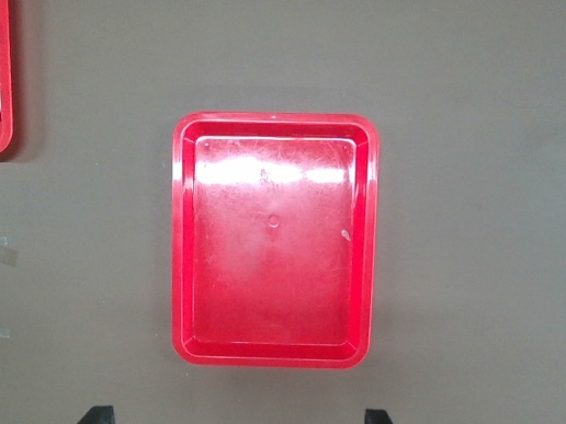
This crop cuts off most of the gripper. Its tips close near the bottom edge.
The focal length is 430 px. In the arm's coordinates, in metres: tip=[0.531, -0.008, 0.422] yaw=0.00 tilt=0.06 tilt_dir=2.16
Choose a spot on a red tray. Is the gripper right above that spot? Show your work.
Red tray: pixel (272, 252)
Spot straight below the gripper: (271, 286)
Offset right in the picture ≈ 0.001 m
Offset up in the picture ≈ 0.048 m
Picture right, in the arm's axes = (cos(yaw), sin(yaw)) = (cos(0.00), sin(0.00)) = (1.000, 0.000)
Picture up, in the arm's axes = (-sin(yaw), cos(yaw)) = (0.000, 1.000)
Move = offset right × picture right + offset up × picture up = 0.001 × (1.000, 0.000) + 0.048 × (0.000, 1.000) = (0.001, 0.048) m
New position = tip + move = (0.531, -0.008) + (0.001, 0.048) = (0.532, 0.040) m
Length of the move = √(0.001² + 0.048²) = 0.048 m
Lined up (within 0.02 m)? 0.048 ≥ 0.02, so no
